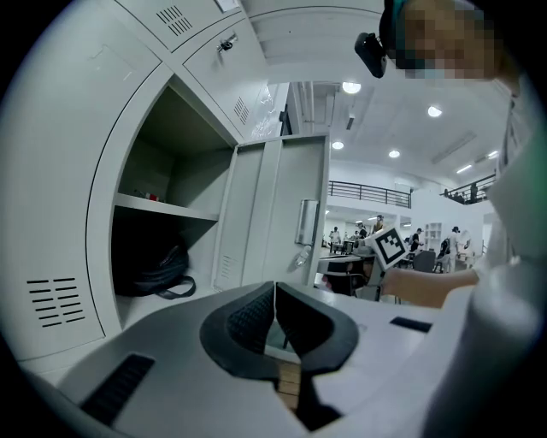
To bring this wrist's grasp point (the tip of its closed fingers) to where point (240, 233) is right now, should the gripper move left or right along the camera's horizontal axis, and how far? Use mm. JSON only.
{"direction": "left", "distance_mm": 98}

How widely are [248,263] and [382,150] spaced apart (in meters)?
6.977

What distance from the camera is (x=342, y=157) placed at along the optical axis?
18.498ft

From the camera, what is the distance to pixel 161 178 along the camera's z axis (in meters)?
0.453

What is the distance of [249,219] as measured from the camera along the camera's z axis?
0.339 m

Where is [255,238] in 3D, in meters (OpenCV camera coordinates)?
(-0.048, 0.051, 0.326)

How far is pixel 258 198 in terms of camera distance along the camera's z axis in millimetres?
335

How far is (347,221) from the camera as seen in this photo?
5.768m

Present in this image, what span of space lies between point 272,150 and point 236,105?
0.567ft

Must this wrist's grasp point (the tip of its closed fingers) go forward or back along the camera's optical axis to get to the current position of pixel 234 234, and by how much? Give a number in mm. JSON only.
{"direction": "forward", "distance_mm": 230}

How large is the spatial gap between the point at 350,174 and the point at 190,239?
7.012 m

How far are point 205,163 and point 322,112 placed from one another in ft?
17.305

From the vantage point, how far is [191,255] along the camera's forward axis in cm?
40.8

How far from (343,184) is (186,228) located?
22.238ft

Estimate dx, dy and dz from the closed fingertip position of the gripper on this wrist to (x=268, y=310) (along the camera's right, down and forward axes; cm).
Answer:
(-1.2, 2.0, -1.9)

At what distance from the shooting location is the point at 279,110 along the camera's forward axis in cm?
195.5

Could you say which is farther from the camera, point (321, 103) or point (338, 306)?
point (321, 103)

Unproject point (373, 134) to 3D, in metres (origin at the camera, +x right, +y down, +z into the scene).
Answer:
(3.830, -3.237, 3.754)

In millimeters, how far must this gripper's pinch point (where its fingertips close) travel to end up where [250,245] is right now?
228

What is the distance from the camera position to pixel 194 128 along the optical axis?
27.7 centimetres

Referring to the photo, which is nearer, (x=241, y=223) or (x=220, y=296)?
(x=220, y=296)

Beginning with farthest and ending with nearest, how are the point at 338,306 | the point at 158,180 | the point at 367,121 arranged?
the point at 367,121 > the point at 158,180 > the point at 338,306

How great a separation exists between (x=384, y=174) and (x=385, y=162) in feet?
1.936

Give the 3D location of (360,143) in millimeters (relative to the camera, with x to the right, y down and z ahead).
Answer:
(3712, -3235, 4507)

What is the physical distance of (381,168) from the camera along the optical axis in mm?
5098

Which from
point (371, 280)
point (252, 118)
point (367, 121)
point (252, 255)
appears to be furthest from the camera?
point (367, 121)
